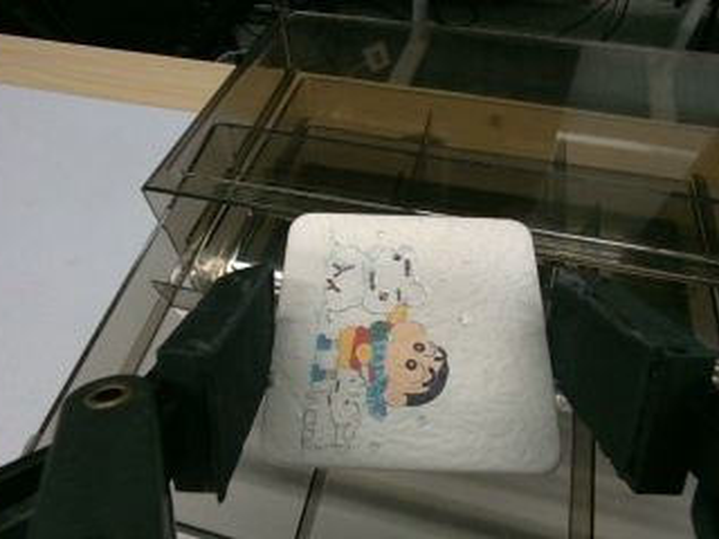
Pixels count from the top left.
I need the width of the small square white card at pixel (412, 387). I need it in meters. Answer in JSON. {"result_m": 0.050}
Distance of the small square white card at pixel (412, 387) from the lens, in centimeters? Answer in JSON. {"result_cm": 8.7}
